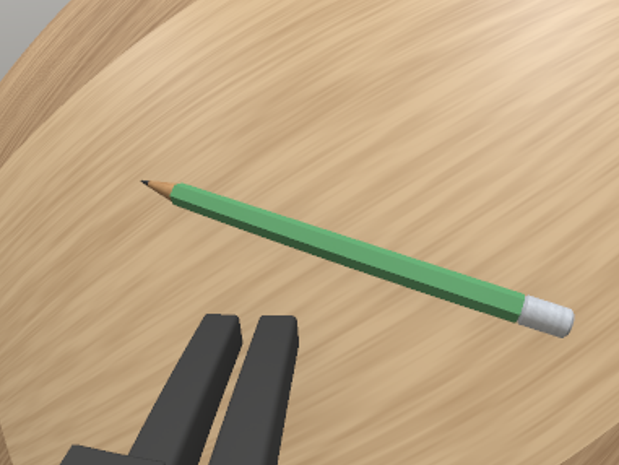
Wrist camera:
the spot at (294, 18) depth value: 15.4 centimetres
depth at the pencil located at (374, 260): 11.0 centimetres
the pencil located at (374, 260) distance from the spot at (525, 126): 6.4 centimetres
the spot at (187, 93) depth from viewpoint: 15.9 centimetres
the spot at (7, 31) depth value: 38.3 centimetres
